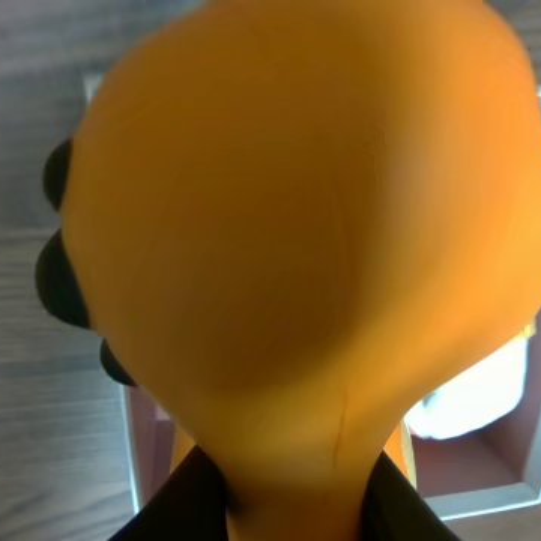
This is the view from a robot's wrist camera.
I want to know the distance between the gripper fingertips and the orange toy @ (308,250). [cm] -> 5.5 centimeters.
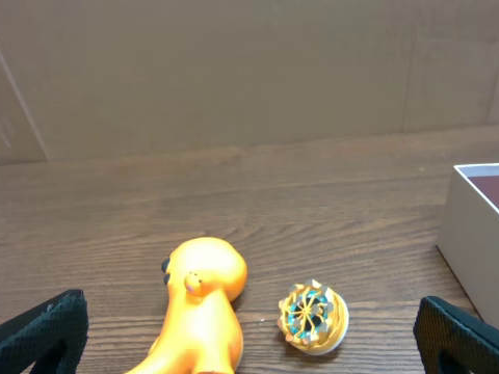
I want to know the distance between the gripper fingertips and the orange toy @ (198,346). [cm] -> 13.0 centimeters.
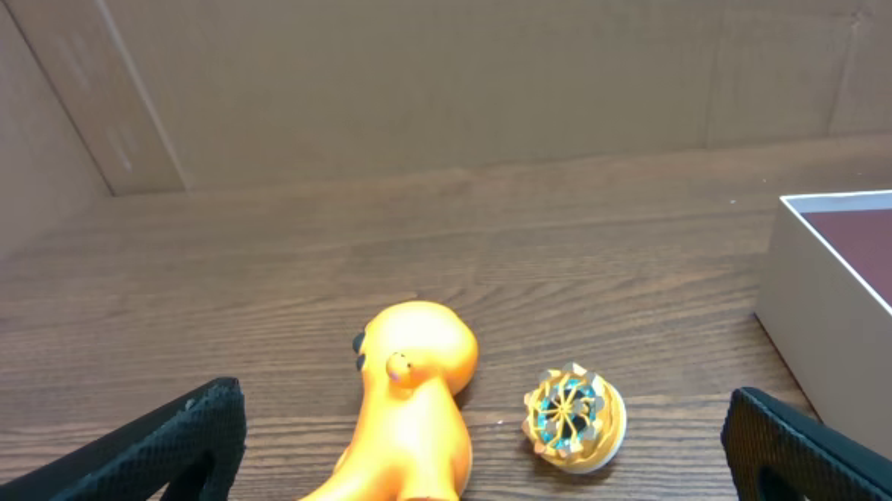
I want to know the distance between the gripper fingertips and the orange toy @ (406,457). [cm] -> 13.0 centimeters.
